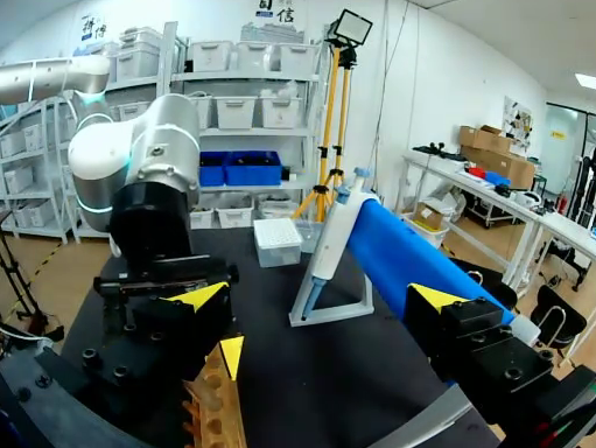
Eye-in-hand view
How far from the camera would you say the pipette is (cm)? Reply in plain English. The depth is 29 cm.
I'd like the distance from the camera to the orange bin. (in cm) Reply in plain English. I can't spot any orange bin.
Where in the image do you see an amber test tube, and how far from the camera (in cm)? I can't tell, because I don't see any amber test tube.
